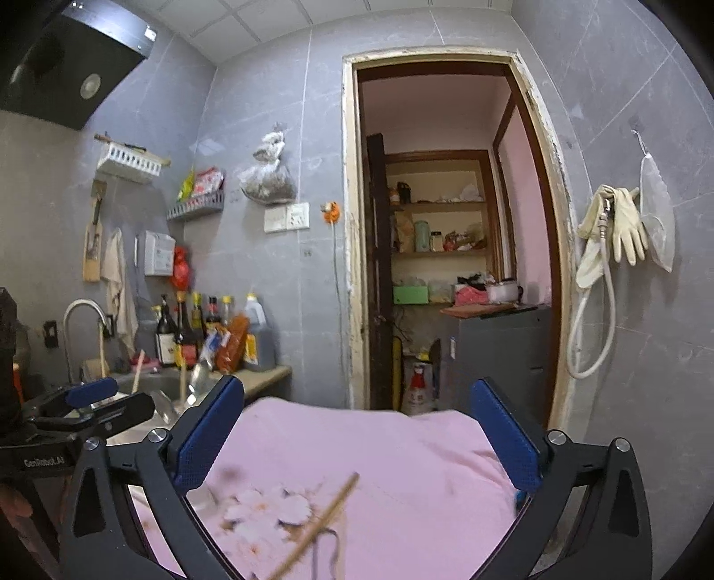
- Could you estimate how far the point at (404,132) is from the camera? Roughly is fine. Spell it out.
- Seventy-six inches
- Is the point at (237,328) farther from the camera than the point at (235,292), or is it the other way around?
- The point at (235,292)
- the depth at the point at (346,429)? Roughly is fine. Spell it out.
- Eighteen inches
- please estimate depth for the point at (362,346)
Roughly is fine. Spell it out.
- Thirty-four inches
